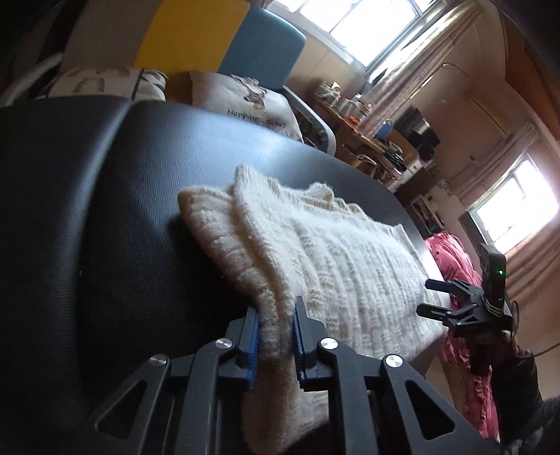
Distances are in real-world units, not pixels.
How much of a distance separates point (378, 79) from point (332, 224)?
6.059 ft

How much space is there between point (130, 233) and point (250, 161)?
8.09 inches

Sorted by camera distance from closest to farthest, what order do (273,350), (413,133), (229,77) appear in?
(273,350) → (229,77) → (413,133)

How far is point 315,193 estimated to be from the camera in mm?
290

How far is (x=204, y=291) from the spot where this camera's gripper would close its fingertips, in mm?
64

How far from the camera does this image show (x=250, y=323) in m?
0.10

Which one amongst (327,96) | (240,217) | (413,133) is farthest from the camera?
(413,133)

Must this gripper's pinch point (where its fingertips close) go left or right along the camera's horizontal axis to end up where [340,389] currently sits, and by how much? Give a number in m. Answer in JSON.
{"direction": "right", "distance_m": 0.021}

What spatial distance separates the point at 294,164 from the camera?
1.221ft

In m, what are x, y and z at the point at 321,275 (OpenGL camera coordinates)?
(0.039, -0.027, -0.181)

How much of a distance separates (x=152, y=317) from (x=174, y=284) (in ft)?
0.11

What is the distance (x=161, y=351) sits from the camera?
11.7 centimetres

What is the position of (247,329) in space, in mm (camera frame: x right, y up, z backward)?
(-13, -39, -93)

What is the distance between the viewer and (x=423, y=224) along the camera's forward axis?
2.29 m

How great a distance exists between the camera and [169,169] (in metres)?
0.21

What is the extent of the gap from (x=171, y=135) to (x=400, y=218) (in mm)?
628

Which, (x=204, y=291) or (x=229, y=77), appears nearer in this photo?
(x=204, y=291)

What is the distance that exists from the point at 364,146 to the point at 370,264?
1503mm

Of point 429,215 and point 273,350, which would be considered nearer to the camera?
point 273,350

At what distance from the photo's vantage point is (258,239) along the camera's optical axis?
0.14 m

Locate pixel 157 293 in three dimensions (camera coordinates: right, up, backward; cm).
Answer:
(-8.7, -3.6, -13.9)

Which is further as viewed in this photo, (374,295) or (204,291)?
(374,295)

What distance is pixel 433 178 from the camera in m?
2.27

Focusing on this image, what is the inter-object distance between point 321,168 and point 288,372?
41.7 centimetres

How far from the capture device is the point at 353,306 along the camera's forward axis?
0.18 m

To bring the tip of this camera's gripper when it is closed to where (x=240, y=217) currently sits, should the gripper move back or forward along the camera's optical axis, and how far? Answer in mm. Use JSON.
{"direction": "forward", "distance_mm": 25}

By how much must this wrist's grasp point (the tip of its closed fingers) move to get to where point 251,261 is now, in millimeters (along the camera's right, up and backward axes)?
(-15, 24, -3)
